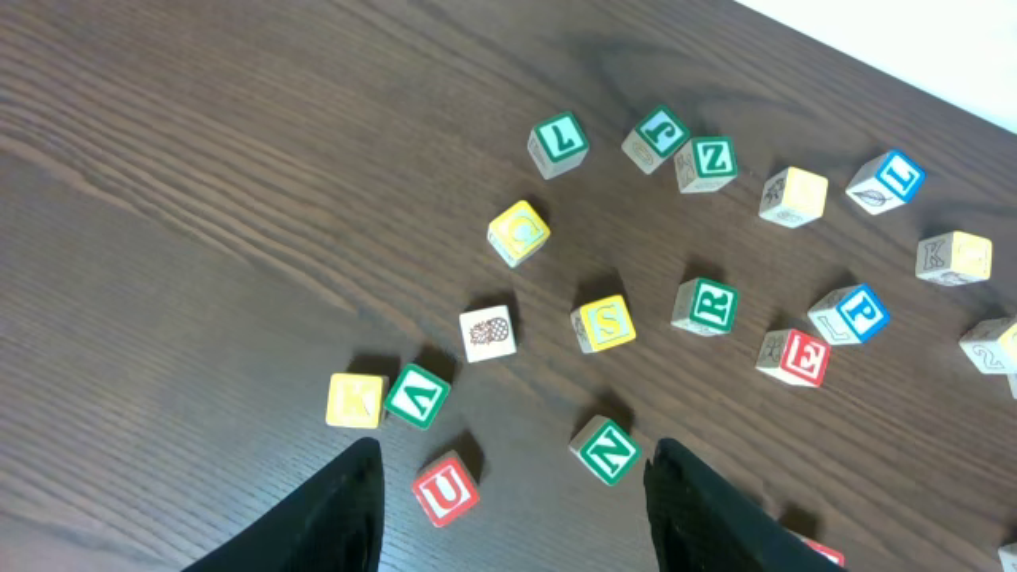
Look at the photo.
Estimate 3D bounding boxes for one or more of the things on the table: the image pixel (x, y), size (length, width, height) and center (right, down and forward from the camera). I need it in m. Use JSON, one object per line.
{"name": "yellow letter cube", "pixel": [604, 324], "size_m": [0.033, 0.030, 0.031], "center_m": [0.060, 0.027, 0.341]}
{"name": "green letter cube", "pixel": [704, 307], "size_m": [0.033, 0.033, 0.031], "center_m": [0.131, 0.016, 0.349]}
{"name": "red letter cube", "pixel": [793, 356], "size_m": [0.034, 0.032, 0.031], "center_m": [0.191, 0.050, 0.349]}
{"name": "green letter cube", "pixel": [558, 145], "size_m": [0.033, 0.033, 0.032], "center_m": [0.033, -0.094, 0.359]}
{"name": "white cube", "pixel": [855, 313], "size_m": [0.036, 0.034, 0.031], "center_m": [0.235, 0.021, 0.358]}
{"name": "green letter cube", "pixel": [709, 164], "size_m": [0.033, 0.032, 0.032], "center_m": [0.139, -0.084, 0.367]}
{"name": "green letter cube", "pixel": [657, 137], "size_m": [0.033, 0.031, 0.031], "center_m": [0.103, -0.101, 0.367]}
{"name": "yellow letter cube", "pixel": [793, 197], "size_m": [0.034, 0.033, 0.031], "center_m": [0.202, -0.061, 0.369]}
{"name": "yellow letter cube", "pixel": [951, 258], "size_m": [0.033, 0.031, 0.031], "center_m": [0.323, -0.018, 0.372]}
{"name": "white cube", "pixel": [889, 181], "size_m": [0.036, 0.033, 0.031], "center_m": [0.276, -0.076, 0.378]}

